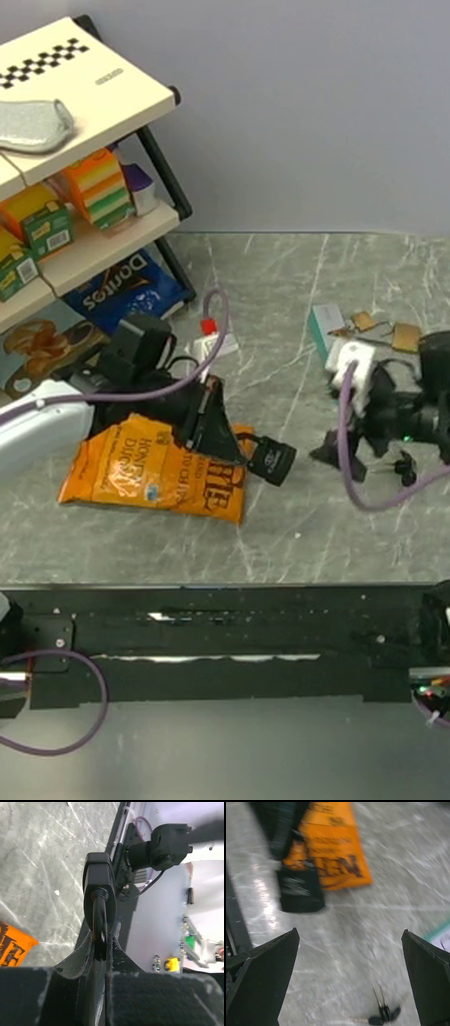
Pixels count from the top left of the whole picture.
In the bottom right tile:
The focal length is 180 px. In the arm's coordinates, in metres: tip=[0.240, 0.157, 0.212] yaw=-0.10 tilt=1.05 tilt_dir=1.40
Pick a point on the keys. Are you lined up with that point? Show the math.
Keys: at (382, 1015)
Spot straight below the gripper: (342, 941)
Offset right in the picture ~ 0.077 m
Offset up in the picture ~ -0.135 m
Picture right, in the arm's axes = (cos(yaw), sin(yaw)) = (cos(-0.10), sin(-0.10)) = (0.995, -0.100)
Picture up, in the arm's axes = (-sin(yaw), cos(yaw)) = (0.100, 0.995)
Move = offset right * picture right + offset up * picture up = 0.077 * (0.995, -0.100) + (-0.135) * (0.100, 0.995) = (0.063, -0.142) m
New position = tip + move = (0.240, 0.157) + (0.063, -0.142) = (0.303, 0.015) m
Length of the move = sqrt(0.063**2 + (-0.142)**2) = 0.155 m
Lined up (within 0.02 m)? 0.155 >= 0.02, so no
